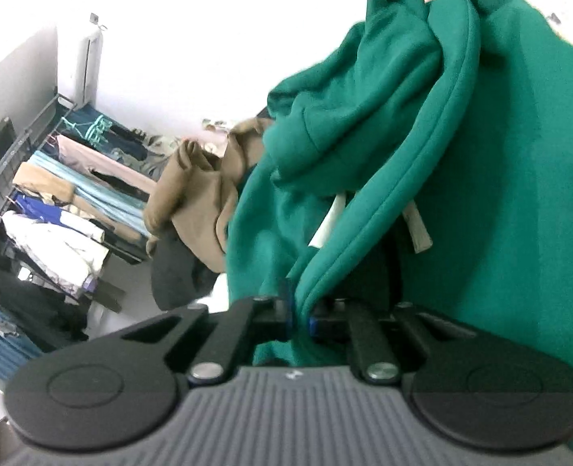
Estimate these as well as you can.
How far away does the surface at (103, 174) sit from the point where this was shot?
1.58m
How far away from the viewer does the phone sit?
I can't spot any phone.
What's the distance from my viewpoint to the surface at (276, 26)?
1.33m
